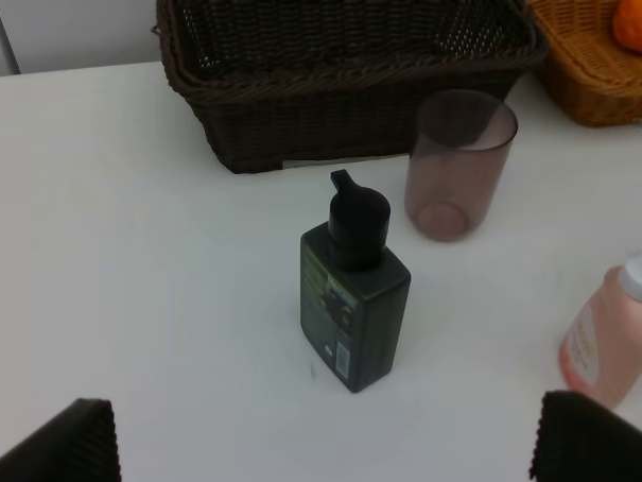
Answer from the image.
Distance check: which is closer to the gripper's fingertips, the pink bottle near column 605, row 340 or the black pump bottle near column 353, row 303?
A) the pink bottle
B) the black pump bottle
B
Could you check if the translucent pink cup near column 458, row 165 is to the left or right of the black pump bottle near column 353, row 303 in this image?
A) left
B) right
B
moving the gripper 10cm forward: do the fingertips end up short of the translucent pink cup near column 458, row 165?
A) Yes
B) No
A
Horizontal direction for moving the pink bottle near column 605, row 340 to the dark brown basket near column 366, row 117? (left/right)
A) left
B) right
A
Determine whether a 100cm forward translation of the gripper moves the fingertips beyond the point level with the dark brown basket near column 366, row 117.
A) No
B) Yes
B
To land on the pink bottle near column 605, row 340, should the dark brown basket near column 366, row 117 move up or down on screen?
A) up
B) down
B
In this photo, which way must the translucent pink cup near column 458, row 165 travel vertically to reach the pink bottle near column 605, row 340: up or down?
A) up
B) down
B
